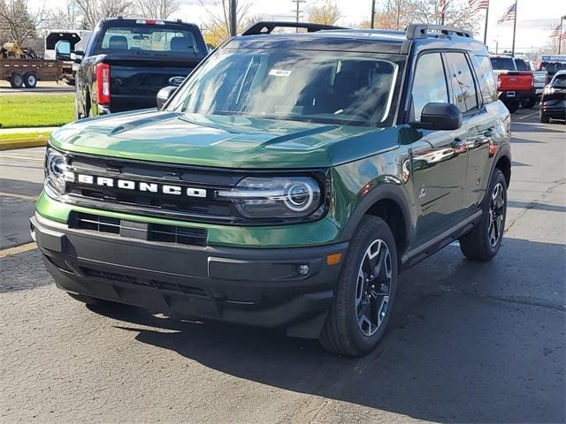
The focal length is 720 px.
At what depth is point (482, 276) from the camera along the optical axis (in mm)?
6211

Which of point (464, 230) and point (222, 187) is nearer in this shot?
point (222, 187)

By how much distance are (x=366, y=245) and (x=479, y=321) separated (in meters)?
1.45

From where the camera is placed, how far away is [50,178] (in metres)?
4.23

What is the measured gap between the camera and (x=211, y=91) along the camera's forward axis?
5.30 m

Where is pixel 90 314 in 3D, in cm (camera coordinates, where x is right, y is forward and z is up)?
(-131, 488, -70)

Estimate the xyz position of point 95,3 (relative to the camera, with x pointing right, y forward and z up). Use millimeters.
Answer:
(-16298, 62375, 18147)

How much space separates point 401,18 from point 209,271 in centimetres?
5109

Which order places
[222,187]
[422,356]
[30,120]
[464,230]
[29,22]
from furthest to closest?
[29,22], [30,120], [464,230], [422,356], [222,187]

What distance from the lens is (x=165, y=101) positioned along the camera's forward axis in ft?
18.3

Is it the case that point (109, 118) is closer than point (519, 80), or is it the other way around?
point (109, 118)

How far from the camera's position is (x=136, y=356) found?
165 inches

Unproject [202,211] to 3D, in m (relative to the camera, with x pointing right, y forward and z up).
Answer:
(-0.42, 3.72, 0.00)

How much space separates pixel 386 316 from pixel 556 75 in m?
21.2

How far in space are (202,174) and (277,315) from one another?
84 centimetres

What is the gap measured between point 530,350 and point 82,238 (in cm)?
285

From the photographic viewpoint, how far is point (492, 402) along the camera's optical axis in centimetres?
381

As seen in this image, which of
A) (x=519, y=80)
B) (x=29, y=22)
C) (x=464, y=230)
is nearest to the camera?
(x=464, y=230)

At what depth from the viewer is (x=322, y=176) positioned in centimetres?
372

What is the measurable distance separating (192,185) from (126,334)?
134 centimetres

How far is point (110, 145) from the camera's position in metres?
3.93

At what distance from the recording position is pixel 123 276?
12.8 ft

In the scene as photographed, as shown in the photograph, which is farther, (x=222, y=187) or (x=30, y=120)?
(x=30, y=120)
